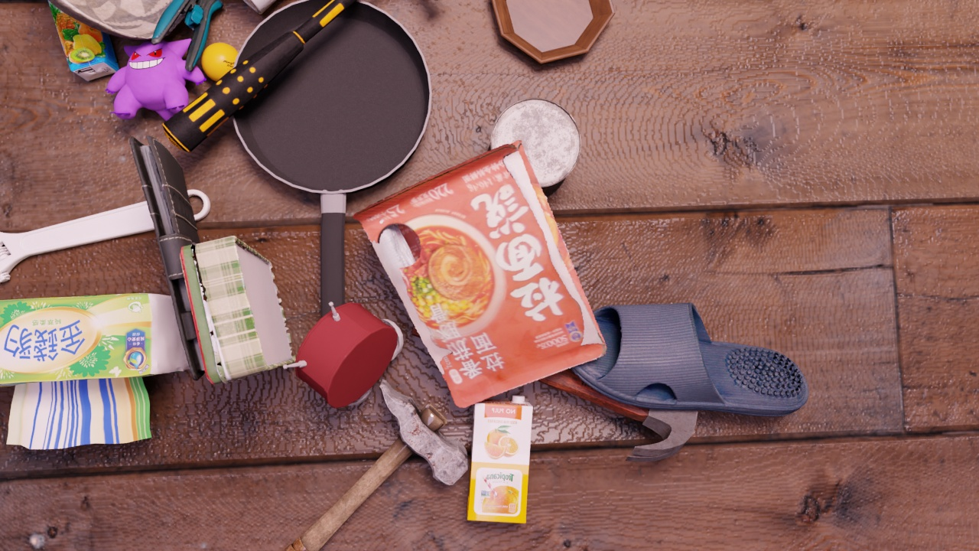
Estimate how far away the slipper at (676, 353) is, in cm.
69.4
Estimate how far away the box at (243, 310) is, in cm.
63.6
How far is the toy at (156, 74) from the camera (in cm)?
71.9
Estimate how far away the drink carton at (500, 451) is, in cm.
71.9
